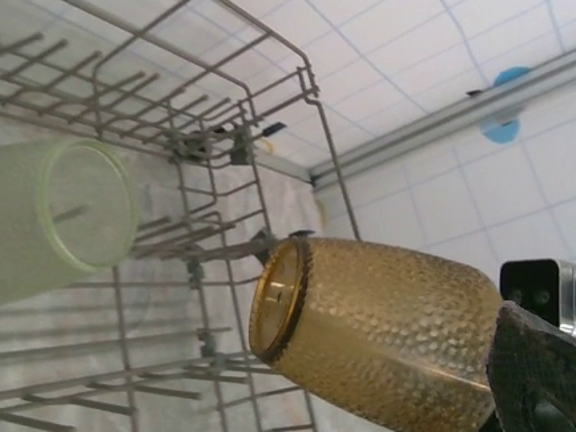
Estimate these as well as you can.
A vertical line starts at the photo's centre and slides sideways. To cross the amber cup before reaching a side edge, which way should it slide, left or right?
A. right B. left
A. right
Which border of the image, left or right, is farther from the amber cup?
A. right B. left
B. left
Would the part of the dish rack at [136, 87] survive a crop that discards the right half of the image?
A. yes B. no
A. yes
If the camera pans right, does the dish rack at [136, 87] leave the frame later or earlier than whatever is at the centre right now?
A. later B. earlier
B. earlier
